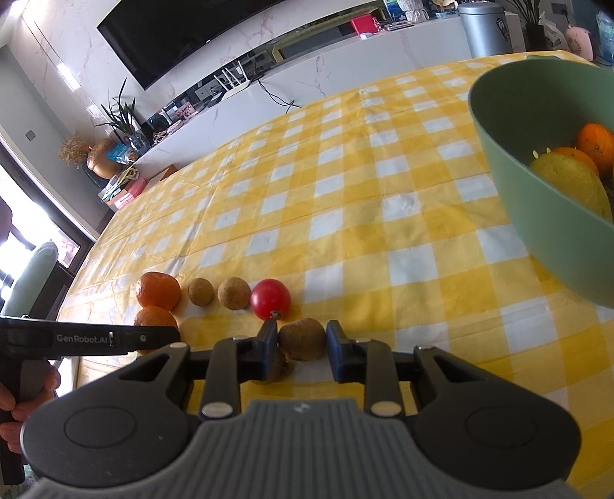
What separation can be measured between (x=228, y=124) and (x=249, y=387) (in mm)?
1786

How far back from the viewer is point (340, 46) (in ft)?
4.085

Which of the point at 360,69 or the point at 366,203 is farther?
the point at 360,69

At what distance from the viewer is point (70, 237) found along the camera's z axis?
83.95 inches

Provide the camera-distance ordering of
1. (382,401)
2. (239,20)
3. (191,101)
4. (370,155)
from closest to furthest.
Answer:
(382,401)
(370,155)
(239,20)
(191,101)

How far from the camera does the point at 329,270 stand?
0.676 feet

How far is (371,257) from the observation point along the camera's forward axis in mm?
195

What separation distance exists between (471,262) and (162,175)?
2.128 metres

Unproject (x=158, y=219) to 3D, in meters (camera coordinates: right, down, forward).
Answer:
(-0.245, -0.066, 0.444)

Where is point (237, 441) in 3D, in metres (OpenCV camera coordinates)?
(-0.012, 0.035, 0.046)

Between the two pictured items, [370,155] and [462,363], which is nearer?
[462,363]

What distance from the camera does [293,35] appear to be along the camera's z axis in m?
1.400

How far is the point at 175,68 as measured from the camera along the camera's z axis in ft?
5.016

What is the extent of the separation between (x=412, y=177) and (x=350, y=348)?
17.8cm

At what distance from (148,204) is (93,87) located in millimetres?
2109

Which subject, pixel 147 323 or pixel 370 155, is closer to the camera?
pixel 147 323

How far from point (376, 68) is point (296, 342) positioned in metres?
1.637

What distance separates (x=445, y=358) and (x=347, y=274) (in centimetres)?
11.9

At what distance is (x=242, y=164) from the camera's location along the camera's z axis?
0.404 meters

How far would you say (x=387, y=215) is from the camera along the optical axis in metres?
0.213

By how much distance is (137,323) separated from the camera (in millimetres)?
215

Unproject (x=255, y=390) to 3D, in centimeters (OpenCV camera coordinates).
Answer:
(-3.0, 8.5, 16.9)

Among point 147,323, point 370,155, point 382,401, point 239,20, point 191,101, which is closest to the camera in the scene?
point 382,401
